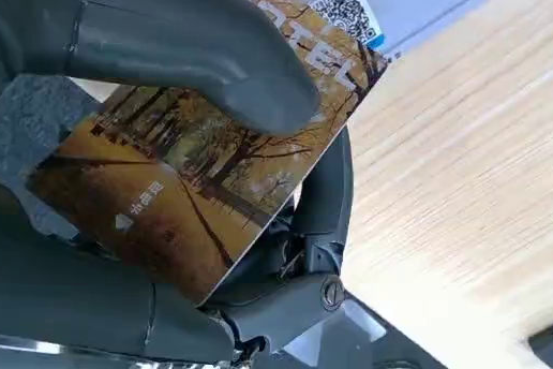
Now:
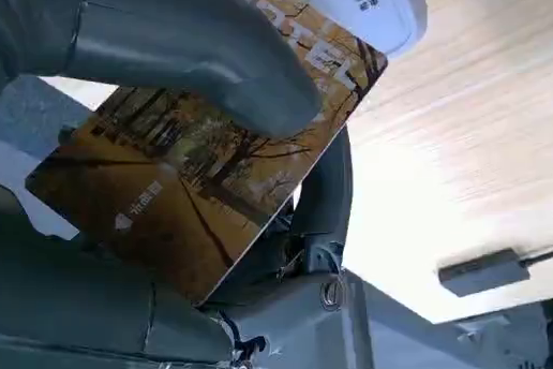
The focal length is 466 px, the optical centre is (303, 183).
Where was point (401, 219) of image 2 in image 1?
[484, 265]
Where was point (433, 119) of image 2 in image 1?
[513, 115]
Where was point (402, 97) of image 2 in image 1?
[479, 87]
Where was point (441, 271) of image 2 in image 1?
[531, 340]
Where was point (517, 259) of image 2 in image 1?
out of view
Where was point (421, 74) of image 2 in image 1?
[498, 54]
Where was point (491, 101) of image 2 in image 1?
out of view
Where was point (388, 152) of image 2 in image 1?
[467, 167]
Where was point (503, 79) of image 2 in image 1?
out of view
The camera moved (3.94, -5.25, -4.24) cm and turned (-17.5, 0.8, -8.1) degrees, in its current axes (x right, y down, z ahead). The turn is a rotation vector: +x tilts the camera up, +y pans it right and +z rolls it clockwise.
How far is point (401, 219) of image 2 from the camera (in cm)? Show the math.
Match in image 1: (484, 265)
Lens distortion: small
Without the rotation = (484, 265) rotated by (17.5, -0.8, 8.1) degrees = (471, 146)
Disparity in y = 146 - 219 = -73 px
Pixels from centre = 146 - 183 = -37 px
Depth = (focal length * move down - pixels from centre * move ahead) / disparity = (466 * (-5.25) - (-37) * (-4.24)) / (-73) = (-2446.5 - 156.88) / (-73) = -2603.38 / (-73) = 35.7 cm
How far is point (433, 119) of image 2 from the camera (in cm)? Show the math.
Match in image 1: (513, 115)
Lens distortion: small
Without the rotation = (513, 115) rotated by (17.5, -0.8, 8.1) degrees = (542, -7)
Disparity in y = -7 - 119 = -126 px
Pixels from centre = -7 - 183 = -190 px
Depth = (focal length * move down - pixels from centre * move ahead) / disparity = (466 * (-5.25) - (-190) * (-4.24)) / (-126) = (-2446.5 - 805.6) / (-126) = -3252.1 / (-126) = 25.8 cm
